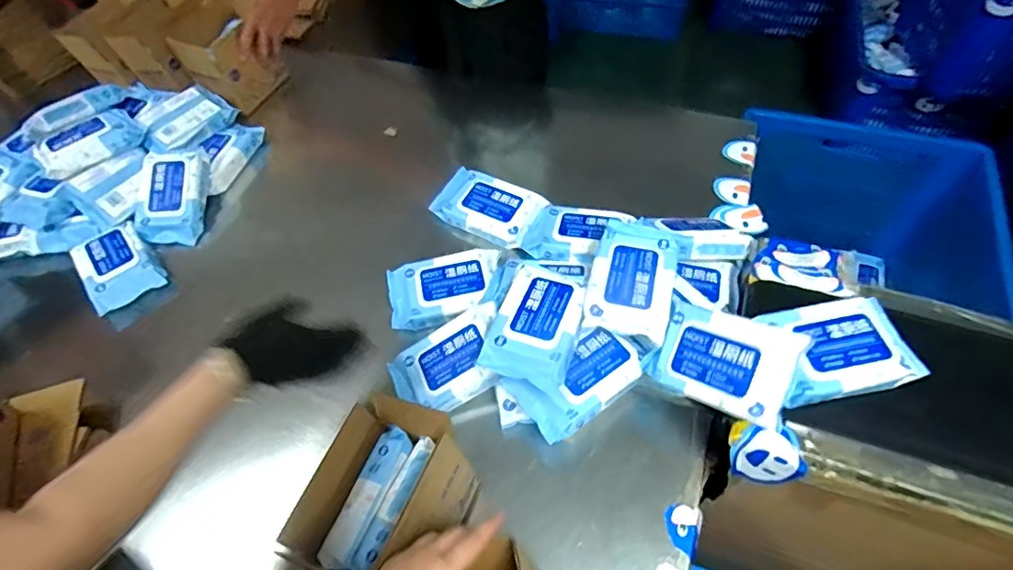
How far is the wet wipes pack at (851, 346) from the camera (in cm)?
58.7
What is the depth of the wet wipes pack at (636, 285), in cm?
69.4
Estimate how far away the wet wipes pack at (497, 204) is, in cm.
88.1
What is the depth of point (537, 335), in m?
0.656
